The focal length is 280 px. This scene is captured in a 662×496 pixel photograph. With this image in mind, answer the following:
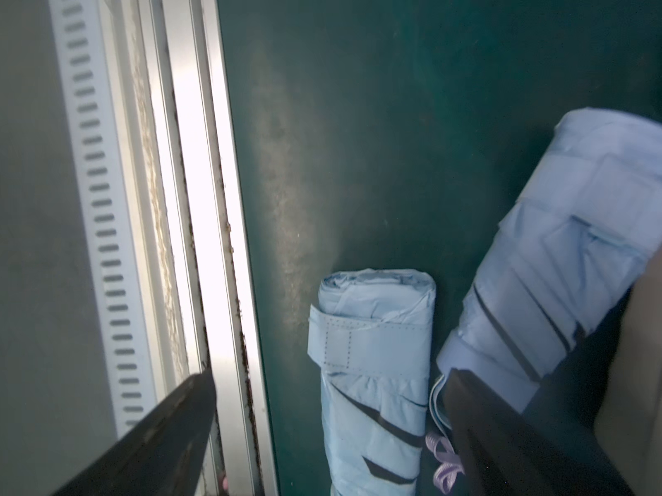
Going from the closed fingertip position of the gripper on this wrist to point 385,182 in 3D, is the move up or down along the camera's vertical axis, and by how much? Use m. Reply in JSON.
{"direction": "up", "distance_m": 0.088}

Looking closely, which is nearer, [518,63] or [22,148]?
[518,63]

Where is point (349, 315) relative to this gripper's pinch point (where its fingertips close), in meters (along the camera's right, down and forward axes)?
(0.007, -0.012, 0.064)

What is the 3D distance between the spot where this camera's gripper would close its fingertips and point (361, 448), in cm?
9.8

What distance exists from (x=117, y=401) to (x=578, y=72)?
15.32 inches

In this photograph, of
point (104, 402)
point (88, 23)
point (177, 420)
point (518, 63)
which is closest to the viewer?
point (177, 420)

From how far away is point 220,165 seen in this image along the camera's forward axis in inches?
7.83

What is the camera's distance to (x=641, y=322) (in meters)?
0.158

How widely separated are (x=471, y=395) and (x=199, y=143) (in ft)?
0.684

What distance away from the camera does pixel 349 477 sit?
6.85 inches

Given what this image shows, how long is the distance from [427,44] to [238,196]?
0.507 feet

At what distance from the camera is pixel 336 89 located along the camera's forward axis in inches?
7.13

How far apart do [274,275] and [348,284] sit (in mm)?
65

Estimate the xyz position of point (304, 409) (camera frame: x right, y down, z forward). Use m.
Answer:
(-0.020, 0.111, 0.209)

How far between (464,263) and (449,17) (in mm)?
145

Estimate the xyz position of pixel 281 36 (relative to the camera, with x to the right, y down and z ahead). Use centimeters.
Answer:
(-3.4, -13.3, 18.1)

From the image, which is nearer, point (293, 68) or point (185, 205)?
point (293, 68)

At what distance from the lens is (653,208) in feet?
0.439

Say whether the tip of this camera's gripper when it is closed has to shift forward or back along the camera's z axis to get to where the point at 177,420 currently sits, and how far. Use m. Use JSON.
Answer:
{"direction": "back", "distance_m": 0.019}

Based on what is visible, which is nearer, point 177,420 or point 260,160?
point 177,420

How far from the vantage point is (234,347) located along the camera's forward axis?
20.9 cm

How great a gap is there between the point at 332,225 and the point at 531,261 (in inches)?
4.58

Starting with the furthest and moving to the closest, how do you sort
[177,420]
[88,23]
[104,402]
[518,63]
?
[104,402], [88,23], [518,63], [177,420]

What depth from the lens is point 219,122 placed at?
0.635ft

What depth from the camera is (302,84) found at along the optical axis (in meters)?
0.183

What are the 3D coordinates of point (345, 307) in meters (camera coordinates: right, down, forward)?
(0.008, 0.031, 0.160)

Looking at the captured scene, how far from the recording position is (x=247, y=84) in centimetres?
18.8
